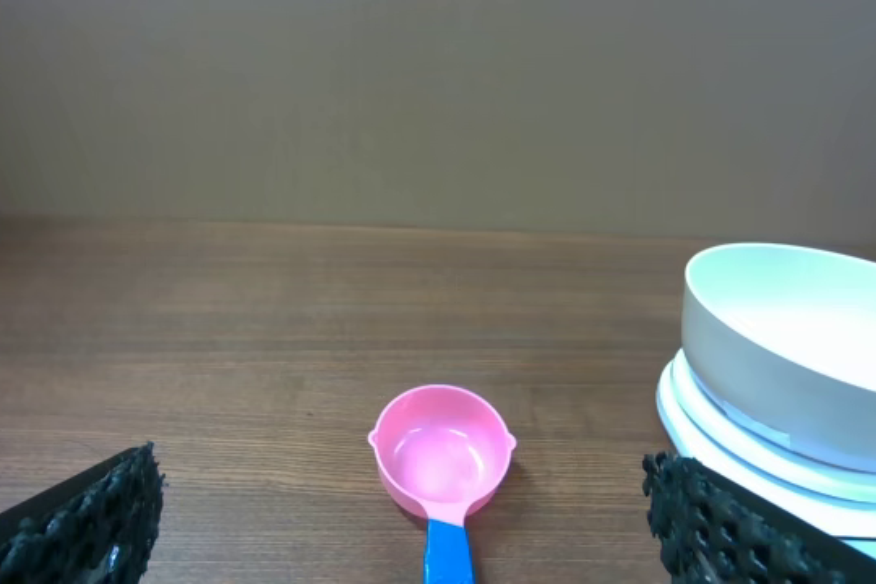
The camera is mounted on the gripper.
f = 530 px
- What's the left/right, up/down, in/out move that gets the jaws onto the scale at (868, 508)? I need it in mm.
- 232 mm right, 144 mm down, 121 mm forward.
- How far ahead of the fingertips, along the approach axis, is the bowl at (808, 325)? I need it in mm.
- Approx. 237 mm.
- distance gripper fingertips→the scoop at (443, 443)? I need it in mm.
- Approx. 232 mm.
- Compute the lateral displacement of the bowl at (808, 325) from the center of the fingertips. I need it in mm.
- 264 mm right.
